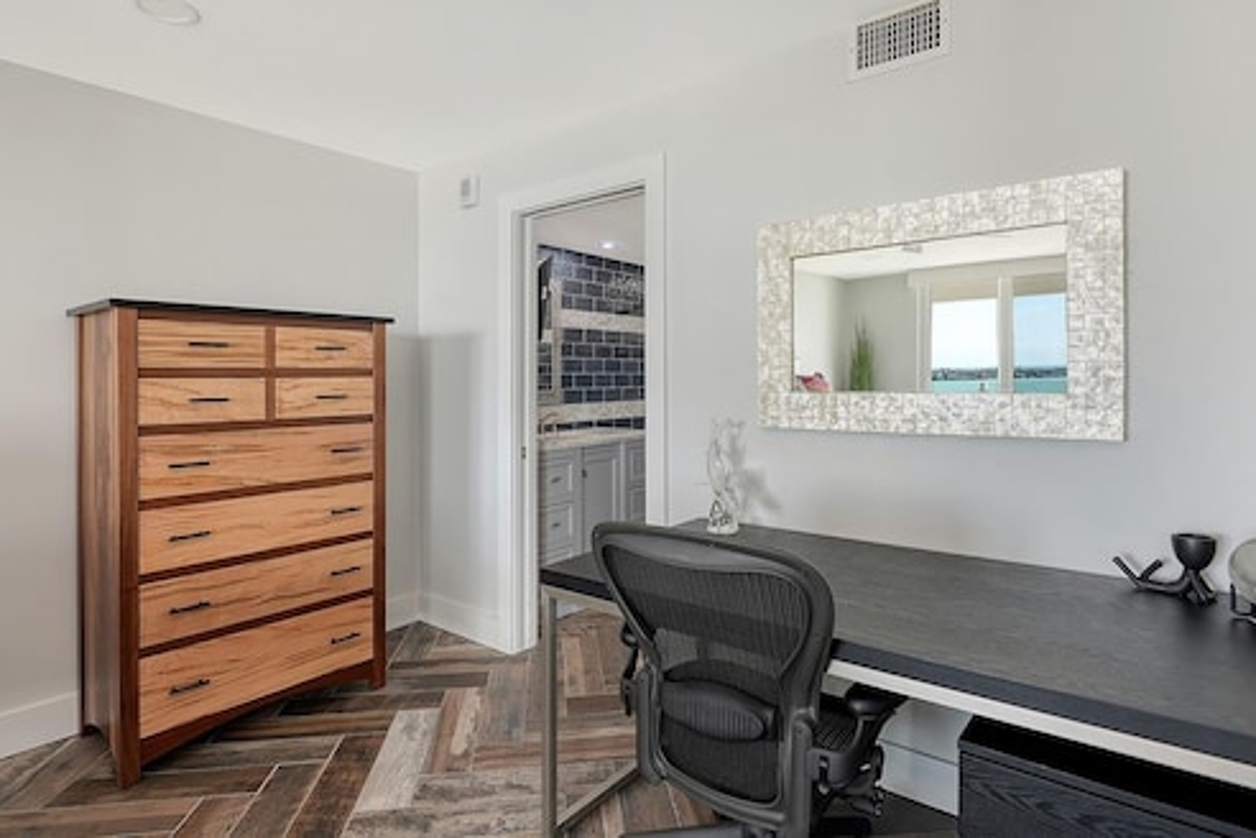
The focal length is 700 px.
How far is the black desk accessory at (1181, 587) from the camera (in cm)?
150.6
